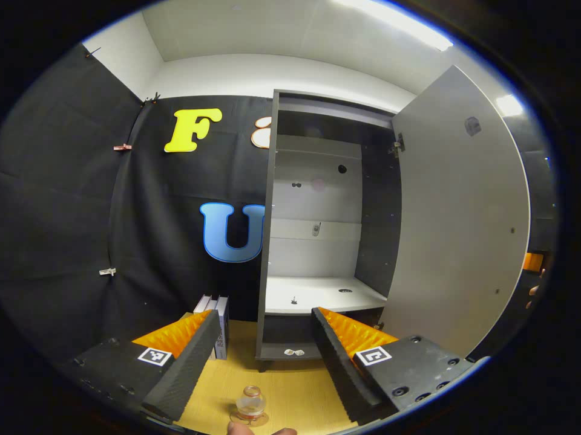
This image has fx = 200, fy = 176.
So how far away from us is the surface at 122,144 in this picture in cm?

66.6 centimeters.

So how far away from us is the surface at 280,188 in this picture in cm?

70.4 centimeters.

So how far away from us is the surface at 180,188 in this picture in cm?

79.9 centimeters.

So how far away from us is the surface at 172,257 in this picture in cm?

77.5 centimeters.

So how far away from us is the surface at 310,196 in this picture in cm?

71.6 centimeters.

So how far away from us is the surface at 115,275 in this picture in cm?

63.9 centimeters.

Compute the norm of the vector from the surface at 122,144 to the surface at 172,257. Use cm.

75.9 centimeters.

